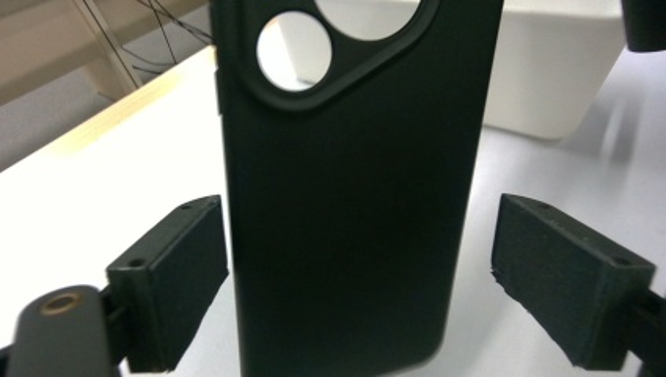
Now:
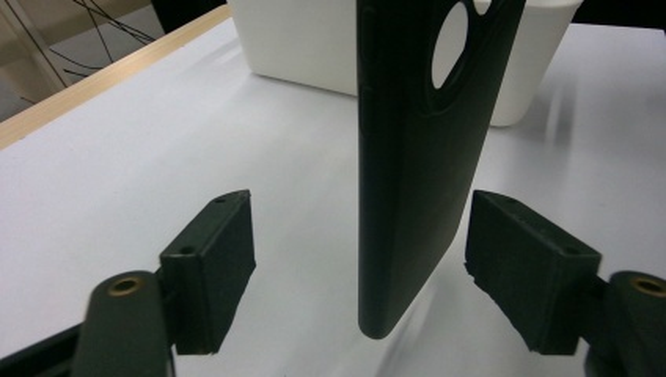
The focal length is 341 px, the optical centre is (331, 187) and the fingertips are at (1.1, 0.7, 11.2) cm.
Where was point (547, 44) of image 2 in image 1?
[604, 55]
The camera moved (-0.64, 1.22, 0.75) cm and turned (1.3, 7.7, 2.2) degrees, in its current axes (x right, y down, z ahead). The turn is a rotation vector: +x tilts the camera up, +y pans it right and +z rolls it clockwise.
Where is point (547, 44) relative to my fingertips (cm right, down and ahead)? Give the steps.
In image 1: (604, 55)
Lens distortion: small
Without the rotation = (604, 55) rotated by (-1.3, -7.7, -2.2) degrees = (530, 66)
Shift in y = 66 - 44 = 22 px
Pixels from centre = 66 - 187 = -121 px
Depth = (focal length × move down - pixels from centre × move ahead) / shift = (341 × 1.22 - (-121) × 0.75) / 22 = (416.02 - (-90.75)) / 22 = 506.77 / 22 = 23.0 cm
Right of the camera ≈ 14.7 cm
Down from the camera ≈ -9.8 cm
Offset = (right, down, depth) - fingertips = (14.7, -9.8, 23.0) - (1.1, 0.7, 11.2) = (13.6, -10.5, 11.8) cm
Between the fingers? no
